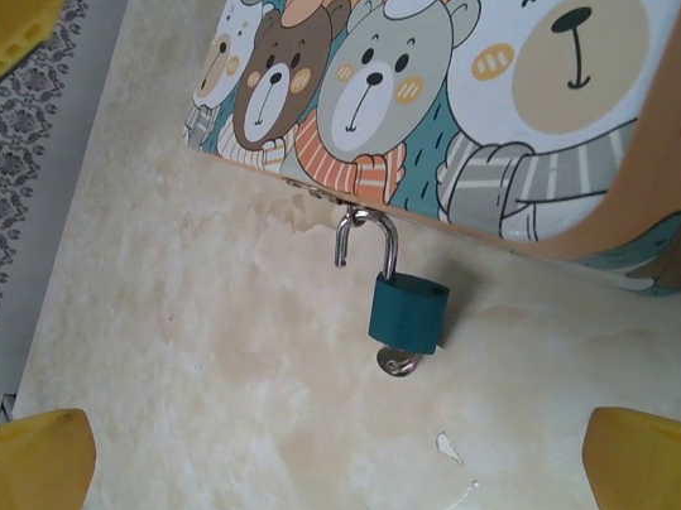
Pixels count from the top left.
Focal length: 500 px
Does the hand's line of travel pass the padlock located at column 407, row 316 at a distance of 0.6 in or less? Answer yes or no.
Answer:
no
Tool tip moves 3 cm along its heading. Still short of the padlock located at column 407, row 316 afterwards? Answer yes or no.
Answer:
yes
